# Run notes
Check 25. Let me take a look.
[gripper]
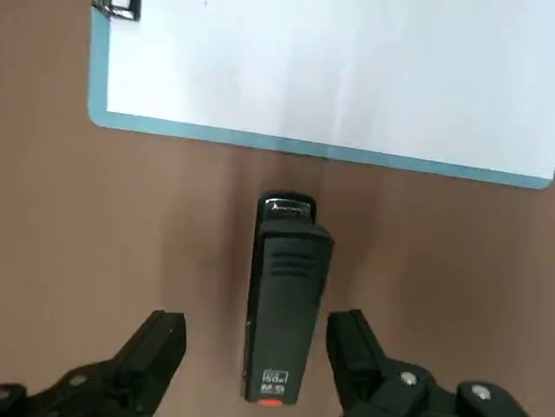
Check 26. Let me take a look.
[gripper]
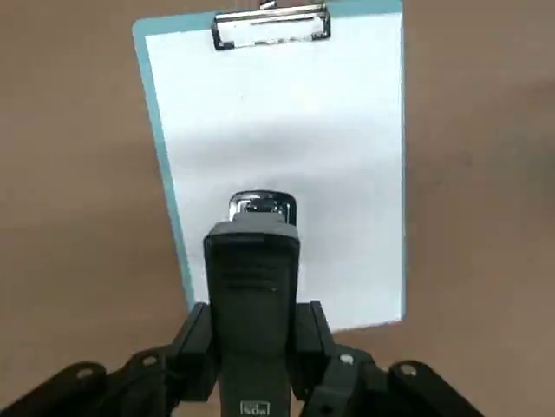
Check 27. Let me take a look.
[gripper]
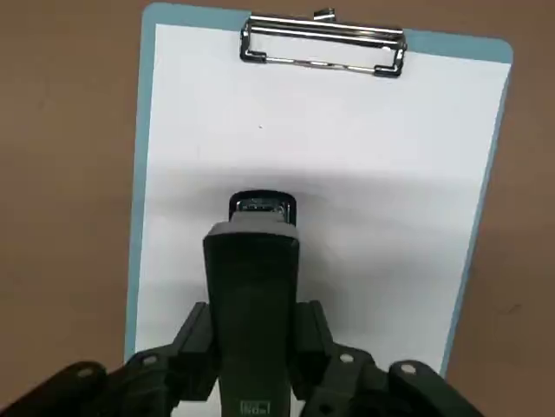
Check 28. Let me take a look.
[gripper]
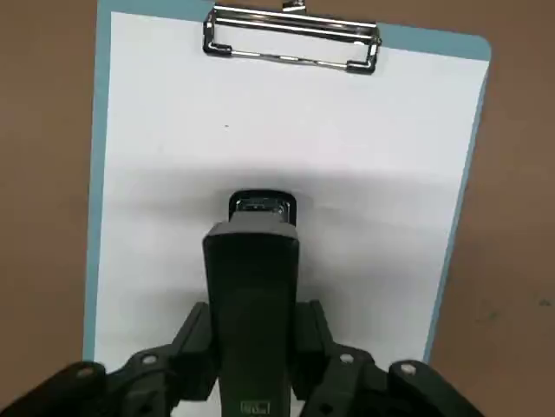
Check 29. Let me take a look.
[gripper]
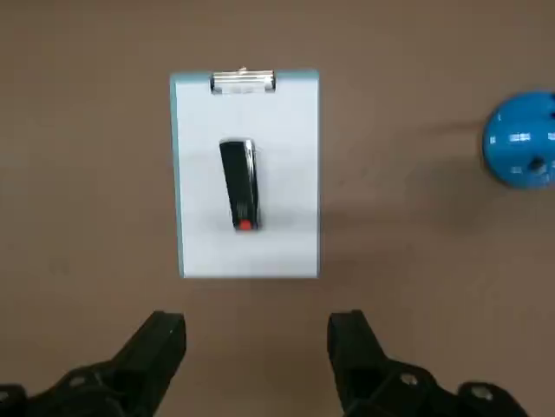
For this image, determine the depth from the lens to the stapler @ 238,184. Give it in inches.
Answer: 17.1
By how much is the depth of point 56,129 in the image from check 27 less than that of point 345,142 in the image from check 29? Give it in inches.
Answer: 11.1
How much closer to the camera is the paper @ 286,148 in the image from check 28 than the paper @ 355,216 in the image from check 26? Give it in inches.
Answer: 5.0
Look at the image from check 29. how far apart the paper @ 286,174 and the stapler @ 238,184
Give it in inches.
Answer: 3.8
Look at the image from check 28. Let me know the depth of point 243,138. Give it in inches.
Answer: 7.7
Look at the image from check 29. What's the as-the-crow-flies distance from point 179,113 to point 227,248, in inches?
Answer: 8.5
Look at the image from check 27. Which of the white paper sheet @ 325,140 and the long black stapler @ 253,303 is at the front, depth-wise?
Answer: long black stapler
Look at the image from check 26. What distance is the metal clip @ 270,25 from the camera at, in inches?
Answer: 10.6
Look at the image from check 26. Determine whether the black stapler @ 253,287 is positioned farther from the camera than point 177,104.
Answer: no
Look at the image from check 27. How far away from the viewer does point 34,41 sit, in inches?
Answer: 8.2
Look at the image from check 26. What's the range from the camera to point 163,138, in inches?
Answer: 11.3
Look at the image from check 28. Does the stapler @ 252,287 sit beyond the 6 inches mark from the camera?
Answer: no
